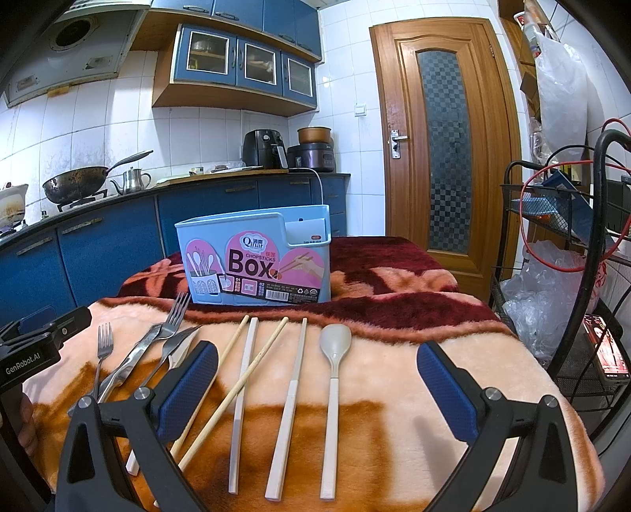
Who's closer to the camera, the wooden door at (445,149) or the spot at (382,128)?
Answer: The wooden door at (445,149).
Along the viewing direction, how far away is the spot at (327,113)?
Answer: Approximately 1477 mm.
Can you see whether the spot at (501,375) or the spot at (460,345) is farther from the camera?
Answer: The spot at (460,345).
Work out how far the wooden door at (445,149) is from the spot at (460,345).
Answer: Approximately 1338 mm.
